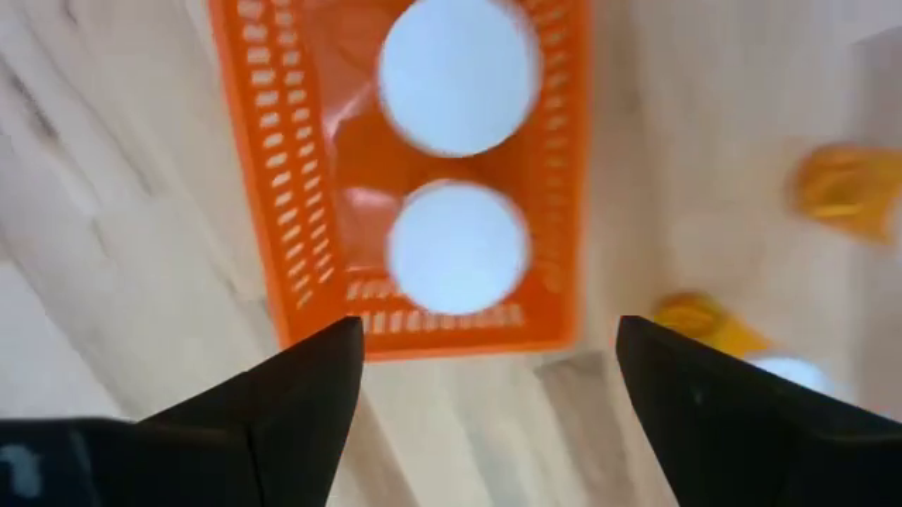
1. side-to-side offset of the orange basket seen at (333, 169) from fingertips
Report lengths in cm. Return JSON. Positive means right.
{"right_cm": -6.4}
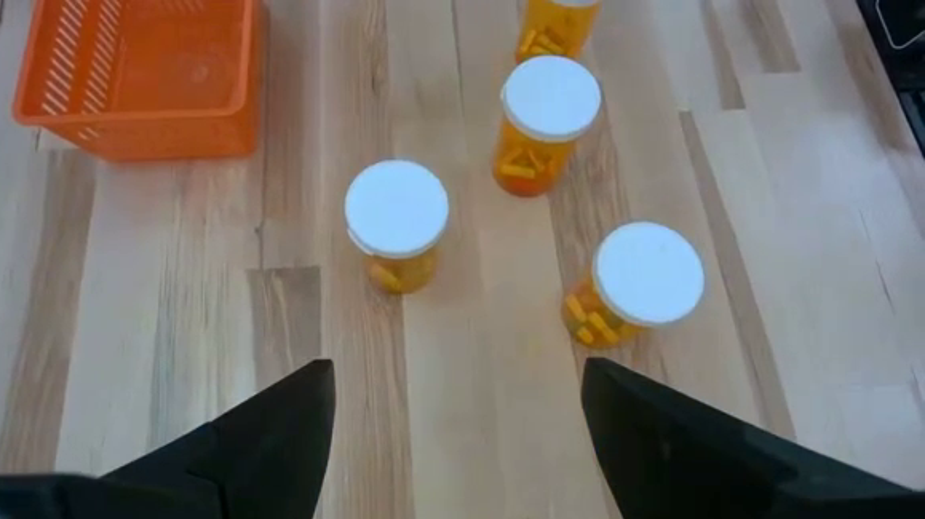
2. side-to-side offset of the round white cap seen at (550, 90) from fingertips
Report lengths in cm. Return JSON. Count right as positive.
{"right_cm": 5.2}
